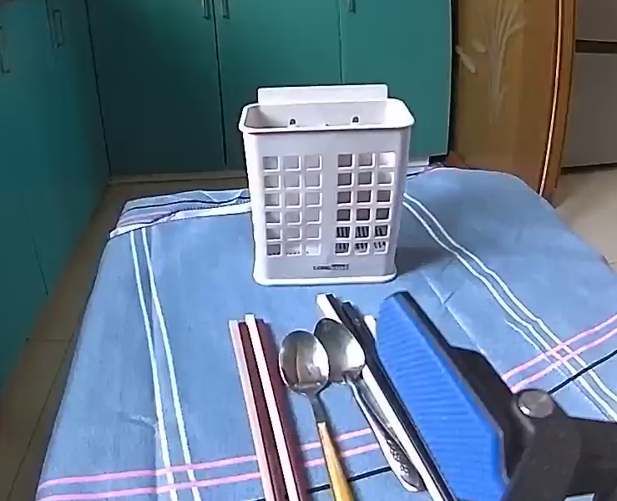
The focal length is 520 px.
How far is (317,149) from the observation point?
0.418 meters

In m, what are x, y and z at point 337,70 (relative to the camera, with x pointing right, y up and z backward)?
(0.117, 0.607, -1.696)

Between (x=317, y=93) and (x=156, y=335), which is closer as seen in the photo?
(x=156, y=335)

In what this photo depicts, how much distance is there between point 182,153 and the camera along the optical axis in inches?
69.22

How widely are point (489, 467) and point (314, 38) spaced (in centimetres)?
171.3

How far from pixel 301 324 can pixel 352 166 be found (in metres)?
0.141

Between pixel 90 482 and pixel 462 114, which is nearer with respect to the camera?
pixel 90 482

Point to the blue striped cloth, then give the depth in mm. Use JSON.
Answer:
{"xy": [523, 252], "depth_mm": 529}

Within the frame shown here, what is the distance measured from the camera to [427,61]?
5.684 ft

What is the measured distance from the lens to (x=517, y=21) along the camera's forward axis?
130.5cm

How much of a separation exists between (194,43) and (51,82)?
569 millimetres

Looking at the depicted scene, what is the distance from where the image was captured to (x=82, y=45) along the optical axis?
54.54 inches

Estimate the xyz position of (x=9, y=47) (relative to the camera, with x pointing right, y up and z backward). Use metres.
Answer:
(-0.625, 0.424, -0.890)

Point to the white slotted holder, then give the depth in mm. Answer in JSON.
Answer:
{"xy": [326, 195], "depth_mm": 444}

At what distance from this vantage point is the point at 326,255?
1.578 feet

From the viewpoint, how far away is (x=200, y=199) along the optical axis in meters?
0.631

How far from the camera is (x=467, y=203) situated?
0.611 meters

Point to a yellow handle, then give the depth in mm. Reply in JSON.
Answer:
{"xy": [320, 420], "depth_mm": 355}

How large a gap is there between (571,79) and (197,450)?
1.459m

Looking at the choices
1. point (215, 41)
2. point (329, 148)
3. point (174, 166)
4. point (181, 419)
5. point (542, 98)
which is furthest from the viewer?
point (174, 166)
